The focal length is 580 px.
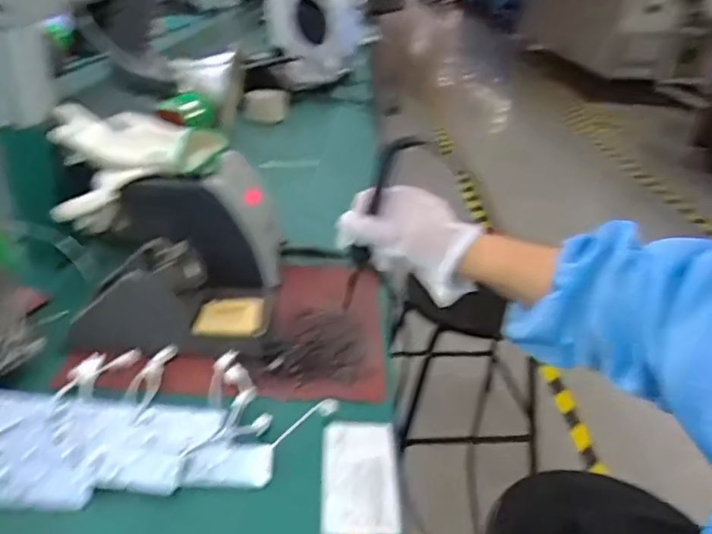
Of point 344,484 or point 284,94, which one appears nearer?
point 344,484

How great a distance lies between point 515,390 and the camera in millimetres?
1341

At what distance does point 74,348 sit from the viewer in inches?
20.42

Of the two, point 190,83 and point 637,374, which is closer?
point 637,374

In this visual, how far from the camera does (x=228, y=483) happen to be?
40.3cm

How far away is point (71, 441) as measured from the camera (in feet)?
1.338

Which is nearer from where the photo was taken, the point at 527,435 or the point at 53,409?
the point at 53,409

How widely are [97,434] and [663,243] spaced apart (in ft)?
1.426

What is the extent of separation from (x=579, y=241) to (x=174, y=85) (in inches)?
34.51

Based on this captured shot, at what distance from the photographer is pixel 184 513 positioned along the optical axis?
1.284ft

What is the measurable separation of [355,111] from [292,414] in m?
1.128

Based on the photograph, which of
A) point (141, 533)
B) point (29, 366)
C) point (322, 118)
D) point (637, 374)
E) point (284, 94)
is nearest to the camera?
point (141, 533)

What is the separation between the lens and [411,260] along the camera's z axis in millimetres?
493

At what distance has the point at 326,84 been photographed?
4.990 ft

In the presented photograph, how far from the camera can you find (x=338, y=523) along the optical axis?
1.255ft

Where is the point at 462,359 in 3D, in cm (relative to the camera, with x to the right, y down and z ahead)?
(28.5, 24.6, 154.7)

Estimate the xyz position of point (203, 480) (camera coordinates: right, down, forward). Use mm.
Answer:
(-106, 148, 402)

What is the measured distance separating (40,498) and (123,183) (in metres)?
0.304

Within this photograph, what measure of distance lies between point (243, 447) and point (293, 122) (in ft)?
3.435

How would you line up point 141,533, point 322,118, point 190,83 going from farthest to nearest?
point 322,118 → point 190,83 → point 141,533

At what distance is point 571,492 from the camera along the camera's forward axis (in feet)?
2.408

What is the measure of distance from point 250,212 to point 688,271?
412mm

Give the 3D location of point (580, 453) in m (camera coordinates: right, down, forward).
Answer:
(0.542, 0.451, 1.401)
